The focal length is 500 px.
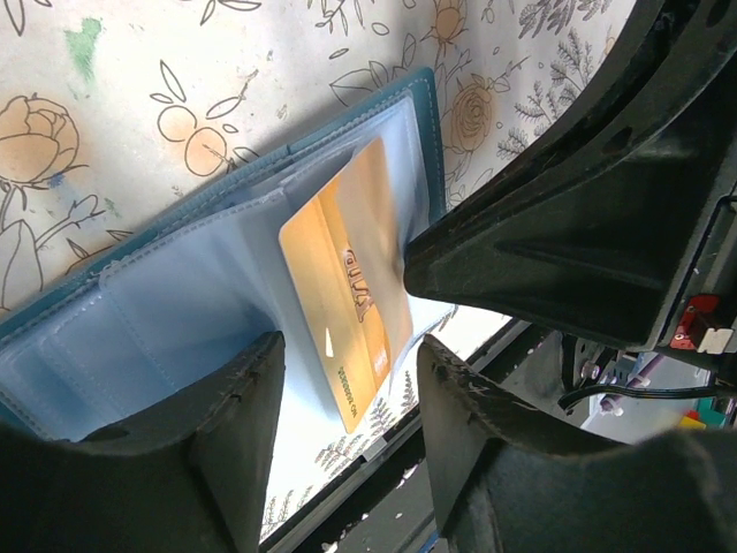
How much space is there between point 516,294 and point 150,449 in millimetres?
133

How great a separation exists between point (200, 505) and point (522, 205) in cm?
11.8

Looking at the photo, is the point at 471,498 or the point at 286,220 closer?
the point at 471,498

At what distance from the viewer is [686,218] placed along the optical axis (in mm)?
134

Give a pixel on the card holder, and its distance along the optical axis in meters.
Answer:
(141, 323), 0.121 meters

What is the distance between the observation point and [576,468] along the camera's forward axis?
0.044m

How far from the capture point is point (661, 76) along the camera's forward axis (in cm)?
12.7

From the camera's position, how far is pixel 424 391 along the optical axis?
133 mm

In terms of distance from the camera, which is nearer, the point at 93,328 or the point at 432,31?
the point at 93,328

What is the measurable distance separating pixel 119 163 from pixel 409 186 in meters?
0.093

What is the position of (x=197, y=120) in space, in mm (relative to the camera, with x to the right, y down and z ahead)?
(-44, -40, 125)

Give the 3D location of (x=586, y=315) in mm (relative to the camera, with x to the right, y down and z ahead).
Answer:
(71, 13, 162)

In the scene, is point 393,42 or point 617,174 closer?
point 617,174

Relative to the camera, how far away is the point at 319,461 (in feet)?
0.631

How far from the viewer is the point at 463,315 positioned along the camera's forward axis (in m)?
0.235

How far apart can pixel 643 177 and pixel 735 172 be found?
21 mm

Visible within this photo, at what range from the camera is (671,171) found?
5.33 inches

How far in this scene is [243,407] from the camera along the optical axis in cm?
9.6
